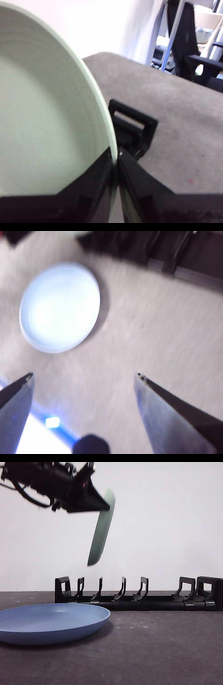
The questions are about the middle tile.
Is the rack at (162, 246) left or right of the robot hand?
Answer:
It's right for the rack at (162, 246).
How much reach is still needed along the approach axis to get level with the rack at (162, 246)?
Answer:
About 35.1 cm, forward only.
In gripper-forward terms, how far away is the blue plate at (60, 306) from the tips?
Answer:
37.8 cm.
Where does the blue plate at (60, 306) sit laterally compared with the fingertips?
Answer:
Estimate: 6.2 cm left.
